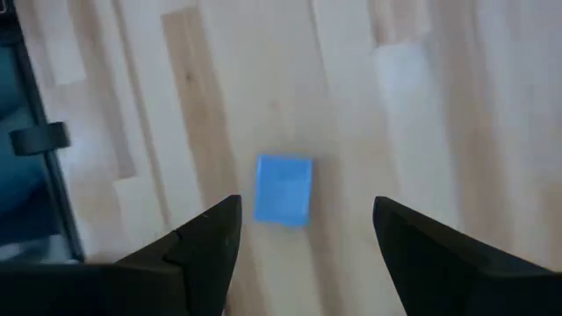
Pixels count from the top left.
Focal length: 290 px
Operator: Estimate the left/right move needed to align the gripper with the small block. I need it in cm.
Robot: 0.8 cm to the left
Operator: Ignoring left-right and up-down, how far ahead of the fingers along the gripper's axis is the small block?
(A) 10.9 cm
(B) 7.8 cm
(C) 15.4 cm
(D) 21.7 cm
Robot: A
